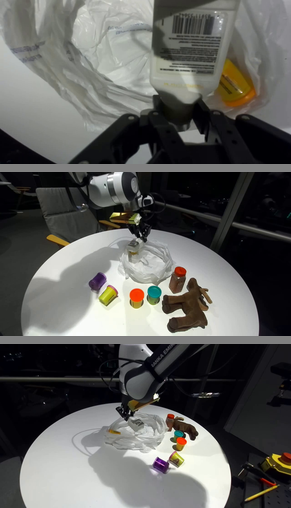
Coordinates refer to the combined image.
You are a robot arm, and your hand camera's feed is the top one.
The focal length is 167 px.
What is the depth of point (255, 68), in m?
0.219
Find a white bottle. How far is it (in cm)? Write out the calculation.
Position in the image: (182, 79)
Endpoints: (150, 57), (224, 63)
Size in the image = √((224 − 150)² + (63 − 57)²) = 74 px
True size ≈ 5.4 cm
Depth = focal length × true size ÷ size in the image = 167 × 5.4 ÷ 74 = 12.2 cm
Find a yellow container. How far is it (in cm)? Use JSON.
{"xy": [233, 83], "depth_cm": 22.4}
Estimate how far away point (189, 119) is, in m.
0.152
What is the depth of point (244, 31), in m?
0.199
